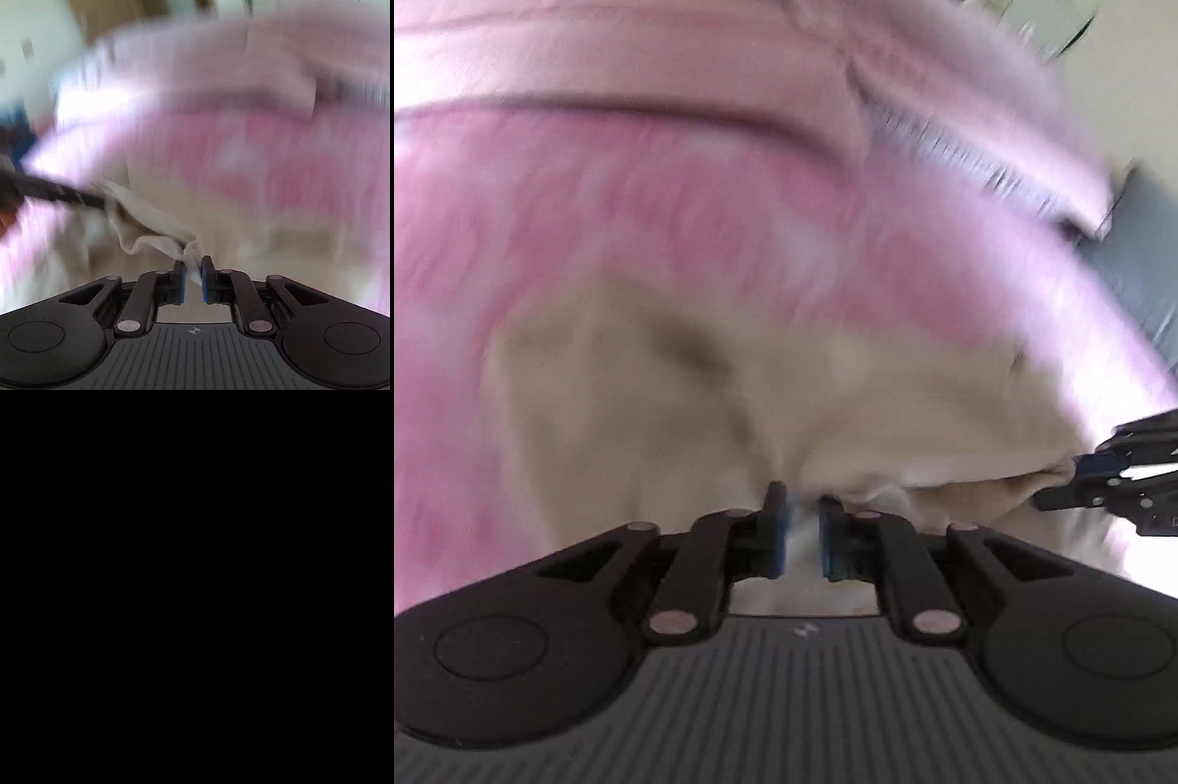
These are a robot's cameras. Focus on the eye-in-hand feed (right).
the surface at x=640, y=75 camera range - 25.0 centimetres.
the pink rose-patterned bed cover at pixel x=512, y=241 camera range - 19.3 centimetres.
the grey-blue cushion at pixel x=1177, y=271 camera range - 62.6 centimetres.
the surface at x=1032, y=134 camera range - 48.0 centimetres.
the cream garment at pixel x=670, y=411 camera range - 17.8 centimetres.
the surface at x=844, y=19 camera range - 30.0 centimetres.
